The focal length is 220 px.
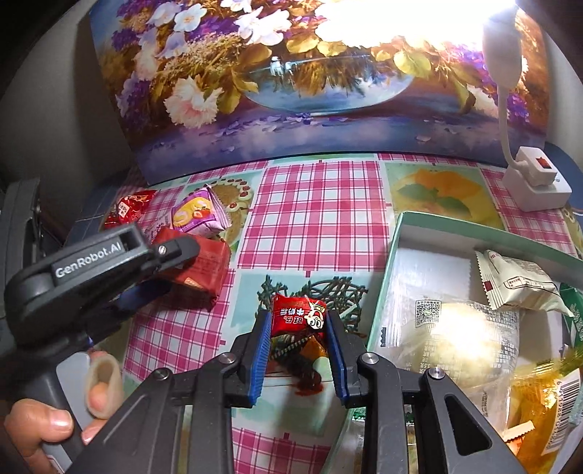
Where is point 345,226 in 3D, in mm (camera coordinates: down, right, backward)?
(-24, 41, -178)

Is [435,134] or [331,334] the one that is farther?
[435,134]

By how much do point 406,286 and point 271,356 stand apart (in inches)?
4.08

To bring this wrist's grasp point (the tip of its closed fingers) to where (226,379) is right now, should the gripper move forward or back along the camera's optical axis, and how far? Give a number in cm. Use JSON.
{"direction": "back", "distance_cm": 5.8}

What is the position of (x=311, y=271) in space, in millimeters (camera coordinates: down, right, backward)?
(11, 12, -168)

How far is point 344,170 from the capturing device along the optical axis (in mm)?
208

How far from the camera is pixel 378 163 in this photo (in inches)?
8.02

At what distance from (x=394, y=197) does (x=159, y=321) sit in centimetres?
24.7

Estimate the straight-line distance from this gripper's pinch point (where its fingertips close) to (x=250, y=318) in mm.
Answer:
49

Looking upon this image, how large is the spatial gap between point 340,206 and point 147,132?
0.959 feet

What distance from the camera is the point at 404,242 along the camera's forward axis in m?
0.152

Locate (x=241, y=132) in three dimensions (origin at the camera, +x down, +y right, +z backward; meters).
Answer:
(-0.143, -0.062, -0.226)

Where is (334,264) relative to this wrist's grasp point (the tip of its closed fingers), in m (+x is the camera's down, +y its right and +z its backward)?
(-0.031, 0.028, -0.036)

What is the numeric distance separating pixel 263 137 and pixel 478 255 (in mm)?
239

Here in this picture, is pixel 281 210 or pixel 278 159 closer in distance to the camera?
pixel 281 210

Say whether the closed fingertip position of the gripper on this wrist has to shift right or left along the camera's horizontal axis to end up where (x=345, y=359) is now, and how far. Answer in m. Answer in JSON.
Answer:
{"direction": "right", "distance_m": 0.019}

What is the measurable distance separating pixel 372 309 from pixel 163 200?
0.970ft

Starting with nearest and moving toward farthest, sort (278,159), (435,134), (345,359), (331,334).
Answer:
1. (345,359)
2. (331,334)
3. (435,134)
4. (278,159)

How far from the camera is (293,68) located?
0.526 ft

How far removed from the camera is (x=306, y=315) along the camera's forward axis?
0.373ft

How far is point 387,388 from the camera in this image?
6.1cm

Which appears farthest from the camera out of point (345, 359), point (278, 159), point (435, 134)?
point (278, 159)

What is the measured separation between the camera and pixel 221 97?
19.3 centimetres

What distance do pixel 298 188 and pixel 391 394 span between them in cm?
19.2

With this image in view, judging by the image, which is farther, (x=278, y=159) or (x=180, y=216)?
(x=278, y=159)

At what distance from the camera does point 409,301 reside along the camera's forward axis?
0.121 meters

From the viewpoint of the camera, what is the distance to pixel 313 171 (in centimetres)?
21.8
